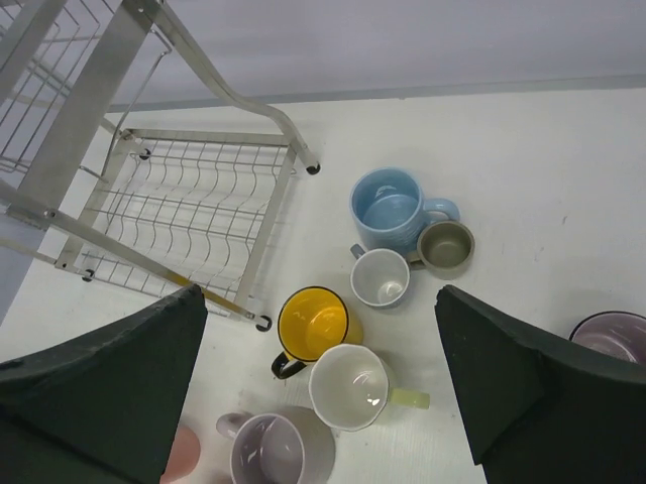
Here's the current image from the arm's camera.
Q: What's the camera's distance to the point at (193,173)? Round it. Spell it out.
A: seventy-three centimetres
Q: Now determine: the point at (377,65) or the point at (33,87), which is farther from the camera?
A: the point at (33,87)
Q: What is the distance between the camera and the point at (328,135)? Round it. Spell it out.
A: sixty-six centimetres
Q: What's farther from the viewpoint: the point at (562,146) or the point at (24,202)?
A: the point at (562,146)
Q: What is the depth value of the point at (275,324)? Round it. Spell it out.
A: fifty-six centimetres
